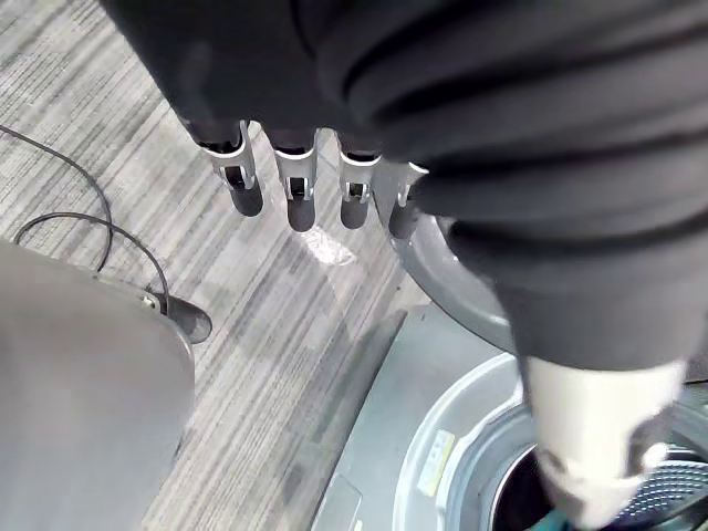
How far does the surface at (301, 241) lie from the point of view of this shot? Round it. Tell me briefly.
About 65 cm from the camera.
How far off is the surface at (627, 351) from whoever took this picture? Round it. Tell me briefly.
It's roughly 7 cm from the lens.
Measure the surface at (32, 62) to the surface at (443, 206), straight line. Round it. Tell me briefly.
Around 73 cm, point to point.
From the camera's viewpoint, is the surface at (513, 227) closer in than the surface at (32, 62)? Answer yes or no.
Yes.
What depth does the camera see the surface at (443, 206) at? Round it. Tell me briefly.
7 cm or so.
Does the surface at (270, 20) lie farther from the camera than the surface at (55, 132)? Answer yes or no.
No.
